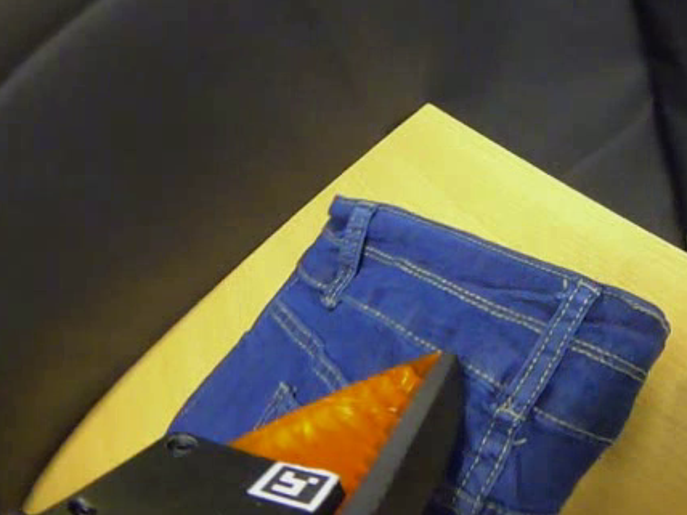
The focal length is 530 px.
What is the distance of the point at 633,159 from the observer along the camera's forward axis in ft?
1.503

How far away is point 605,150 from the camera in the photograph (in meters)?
0.445

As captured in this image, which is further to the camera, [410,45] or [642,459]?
[410,45]

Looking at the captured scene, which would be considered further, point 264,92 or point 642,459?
point 264,92

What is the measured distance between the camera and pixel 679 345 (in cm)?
19.3

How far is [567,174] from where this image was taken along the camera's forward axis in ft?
1.489

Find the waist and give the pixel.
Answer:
(495,302)

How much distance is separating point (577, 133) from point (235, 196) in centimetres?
31.5

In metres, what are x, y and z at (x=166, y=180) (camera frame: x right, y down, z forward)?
(-0.121, -0.048, 0.326)

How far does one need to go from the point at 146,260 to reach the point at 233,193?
8.6cm

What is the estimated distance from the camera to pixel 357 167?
38.3cm

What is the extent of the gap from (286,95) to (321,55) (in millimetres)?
38

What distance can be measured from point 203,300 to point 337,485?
0.333 metres

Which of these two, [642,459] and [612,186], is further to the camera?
[612,186]

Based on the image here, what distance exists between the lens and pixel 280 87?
321 mm

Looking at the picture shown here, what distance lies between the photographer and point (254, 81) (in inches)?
12.24

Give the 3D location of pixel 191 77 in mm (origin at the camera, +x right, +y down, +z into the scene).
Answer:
(-102, -112, 293)

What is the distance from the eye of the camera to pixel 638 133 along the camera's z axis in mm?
441
